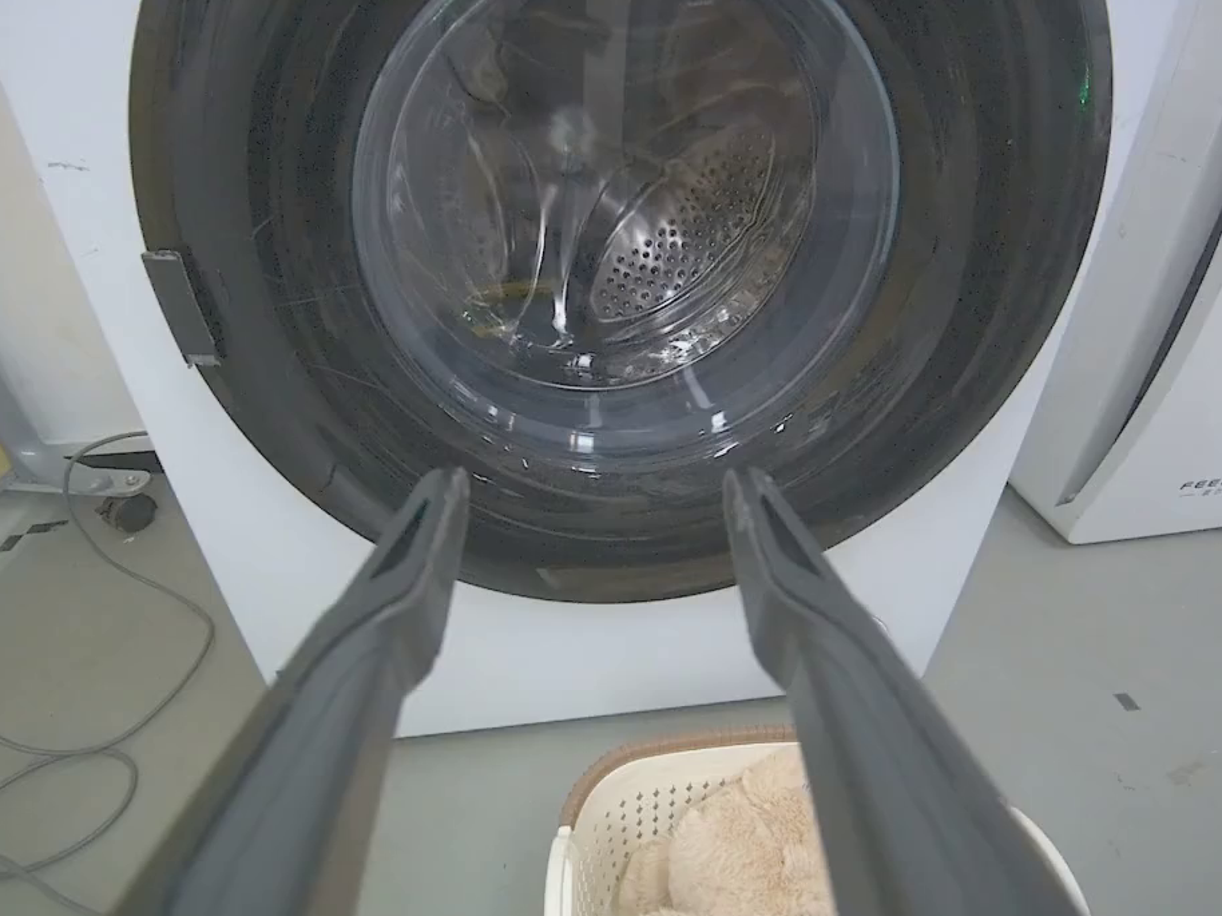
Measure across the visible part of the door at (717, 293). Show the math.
Physical size ≈ 46.6 cm
Edges: (194, 293), (1067, 293)
Apparent size = 1067 - 194 = 873 px
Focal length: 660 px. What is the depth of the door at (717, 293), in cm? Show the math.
Distance = focal length * physical size / apparent size = 660 * 46.6 / 873 = 35.2 cm
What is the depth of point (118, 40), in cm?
29.6
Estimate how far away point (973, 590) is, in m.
0.79
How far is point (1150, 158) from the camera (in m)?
0.65
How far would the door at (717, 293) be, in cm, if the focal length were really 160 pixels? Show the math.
Distance = focal length * physical size / apparent size = 160 * 46.6 / 873 = 8.5 cm
